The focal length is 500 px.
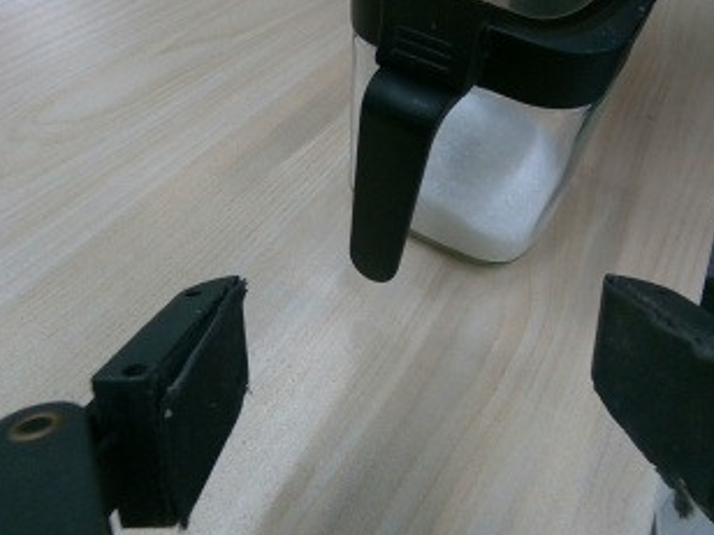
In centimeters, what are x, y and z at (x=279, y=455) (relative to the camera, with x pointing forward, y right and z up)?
(13.8, -2.1, -5.1)

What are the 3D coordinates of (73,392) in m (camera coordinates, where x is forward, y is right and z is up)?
(0.147, -0.081, -0.036)

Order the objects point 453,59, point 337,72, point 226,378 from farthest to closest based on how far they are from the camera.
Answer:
point 337,72, point 453,59, point 226,378

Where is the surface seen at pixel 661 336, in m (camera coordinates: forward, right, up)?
(0.077, 0.048, -0.011)

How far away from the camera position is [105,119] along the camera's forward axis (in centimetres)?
22.2

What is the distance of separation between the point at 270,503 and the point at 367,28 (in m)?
0.124

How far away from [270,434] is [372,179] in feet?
0.248

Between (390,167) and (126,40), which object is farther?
(126,40)

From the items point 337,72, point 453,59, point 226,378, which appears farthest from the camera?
point 337,72

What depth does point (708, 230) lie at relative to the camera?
0.192 metres

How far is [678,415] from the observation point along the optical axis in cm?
7.3

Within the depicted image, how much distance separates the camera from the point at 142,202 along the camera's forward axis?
0.192 m

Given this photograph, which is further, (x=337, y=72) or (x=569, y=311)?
(x=337, y=72)

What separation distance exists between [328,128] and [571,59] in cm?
12.7

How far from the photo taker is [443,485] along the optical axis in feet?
0.436

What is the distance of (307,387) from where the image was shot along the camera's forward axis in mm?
150

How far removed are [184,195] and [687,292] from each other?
0.619 feet

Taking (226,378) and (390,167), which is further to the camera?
(390,167)

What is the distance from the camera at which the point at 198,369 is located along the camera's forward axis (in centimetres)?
7.6

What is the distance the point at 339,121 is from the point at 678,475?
7.48 inches

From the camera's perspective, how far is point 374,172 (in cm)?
12.8

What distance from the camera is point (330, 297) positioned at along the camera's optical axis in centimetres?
16.9

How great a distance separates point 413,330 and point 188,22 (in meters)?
0.221
